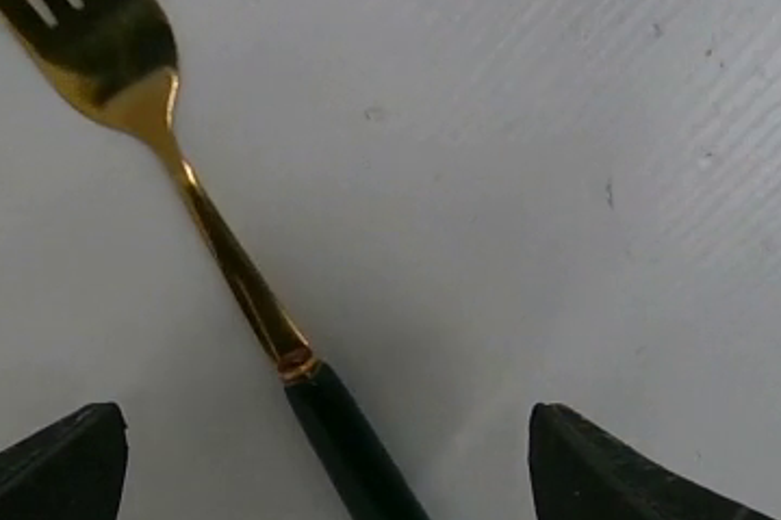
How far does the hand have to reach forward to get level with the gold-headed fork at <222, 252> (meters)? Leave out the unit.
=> 0.029
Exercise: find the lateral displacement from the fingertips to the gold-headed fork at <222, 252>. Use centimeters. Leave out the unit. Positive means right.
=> -1.8
